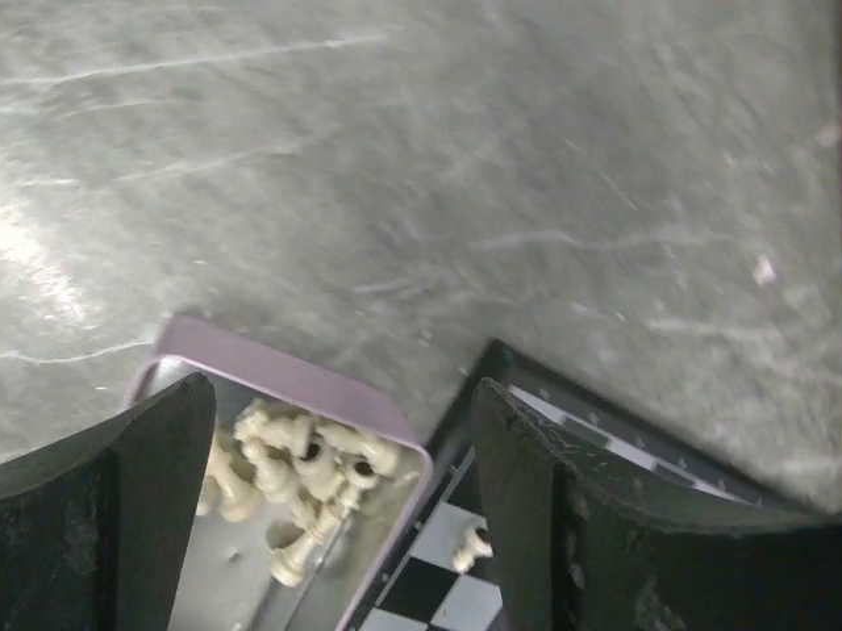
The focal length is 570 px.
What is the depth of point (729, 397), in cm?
30.6
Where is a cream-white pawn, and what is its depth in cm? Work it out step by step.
Pixel: (274, 476)
Edge pixels: (242, 446), (293, 497)
Span in the image = sqrt((293 - 242)^2 + (497 - 446)^2) = 72 px
Real span ≈ 3.2 cm
Depth = focal length * real span / span in the image = 570 * 3.2 / 72 = 25.3 cm
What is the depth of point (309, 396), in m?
0.21
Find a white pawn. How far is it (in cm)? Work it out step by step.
Pixel: (387, 456)
Edge pixels: (316, 428), (398, 463)
Span in the image = sqrt((398 - 316)^2 + (463 - 428)^2) = 89 px
Real span ≈ 4.0 cm
Depth = focal length * real span / span in the image = 570 * 4.0 / 89 = 25.6 cm
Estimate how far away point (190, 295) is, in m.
0.23
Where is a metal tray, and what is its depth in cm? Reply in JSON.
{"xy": [232, 598], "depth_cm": 27.4}
